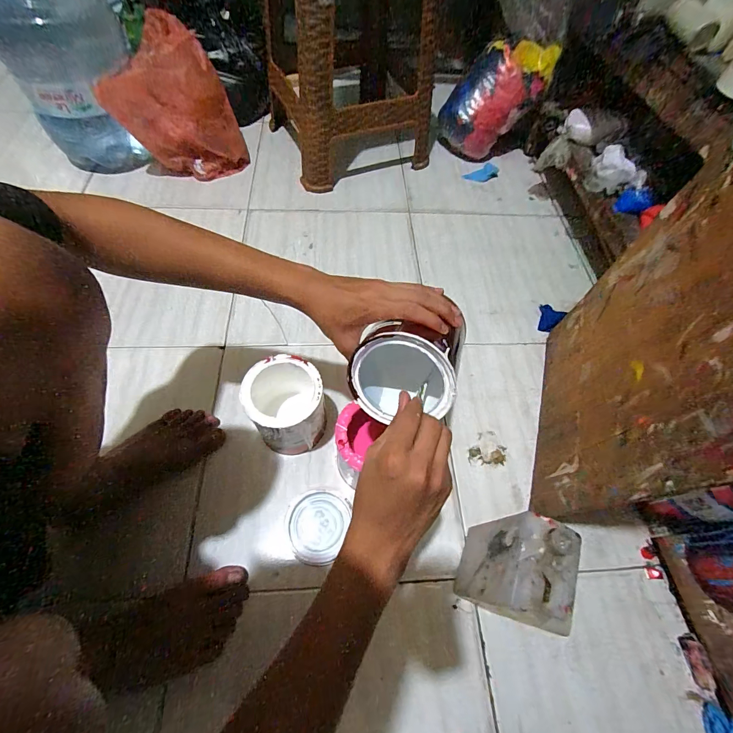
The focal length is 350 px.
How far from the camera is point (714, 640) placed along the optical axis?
1.509ft

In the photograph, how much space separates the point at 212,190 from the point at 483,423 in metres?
0.880

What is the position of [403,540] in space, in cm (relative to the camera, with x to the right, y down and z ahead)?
(3.0, 14.1, 28.6)

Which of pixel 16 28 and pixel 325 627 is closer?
pixel 325 627

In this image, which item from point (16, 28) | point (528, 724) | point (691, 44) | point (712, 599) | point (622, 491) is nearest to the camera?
point (622, 491)

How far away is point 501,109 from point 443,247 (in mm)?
445

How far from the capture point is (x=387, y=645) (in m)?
0.473

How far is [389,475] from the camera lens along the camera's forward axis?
269 millimetres

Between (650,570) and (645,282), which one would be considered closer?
(645,282)

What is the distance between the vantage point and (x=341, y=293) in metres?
0.369

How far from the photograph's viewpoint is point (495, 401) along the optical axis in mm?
647

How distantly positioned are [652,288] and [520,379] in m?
0.281

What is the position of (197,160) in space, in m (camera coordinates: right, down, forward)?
(-0.414, -0.503, 0.863)

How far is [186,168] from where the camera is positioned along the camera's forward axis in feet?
2.884

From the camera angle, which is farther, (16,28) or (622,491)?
(16,28)

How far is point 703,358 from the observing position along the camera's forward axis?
12.69 inches

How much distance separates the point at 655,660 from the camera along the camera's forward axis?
475mm

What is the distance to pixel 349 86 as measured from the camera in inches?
29.98

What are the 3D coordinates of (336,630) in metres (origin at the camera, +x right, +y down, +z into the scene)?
(-0.024, 0.210, 0.280)

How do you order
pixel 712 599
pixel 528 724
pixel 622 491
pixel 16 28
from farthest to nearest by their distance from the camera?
pixel 16 28 → pixel 712 599 → pixel 528 724 → pixel 622 491

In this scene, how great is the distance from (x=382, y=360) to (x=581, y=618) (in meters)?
0.461

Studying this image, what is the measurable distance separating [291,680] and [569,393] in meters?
0.510

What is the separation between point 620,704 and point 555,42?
129.4 centimetres
